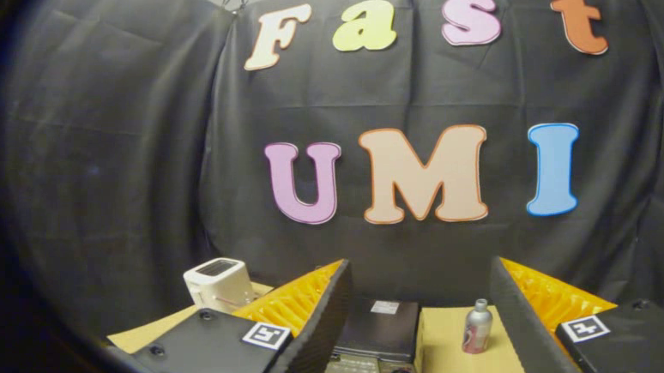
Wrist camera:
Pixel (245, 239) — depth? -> I'd say 107.1 cm.
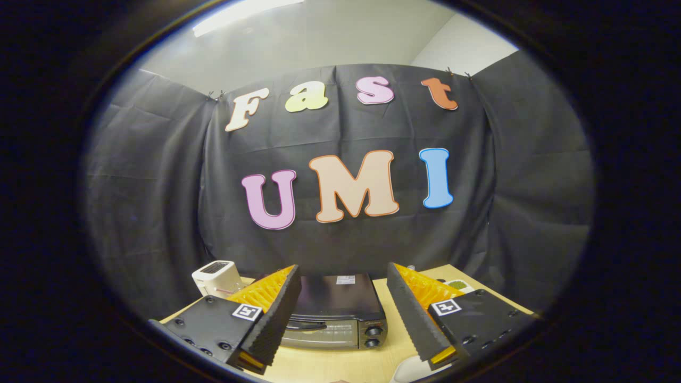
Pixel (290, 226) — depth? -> I'd say 73.8 cm.
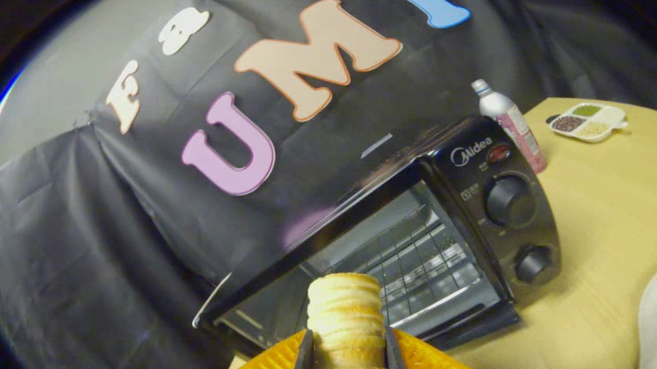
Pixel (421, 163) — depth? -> I'd say 13.7 cm.
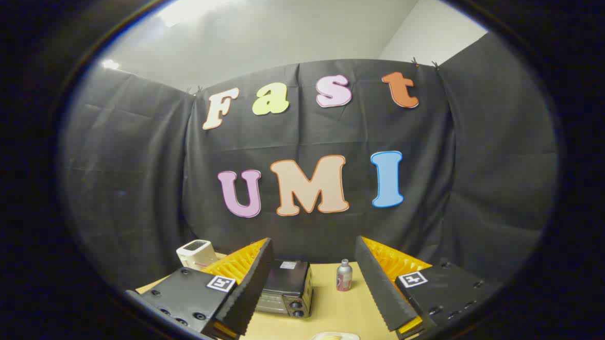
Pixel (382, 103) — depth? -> I'd say 72.8 cm.
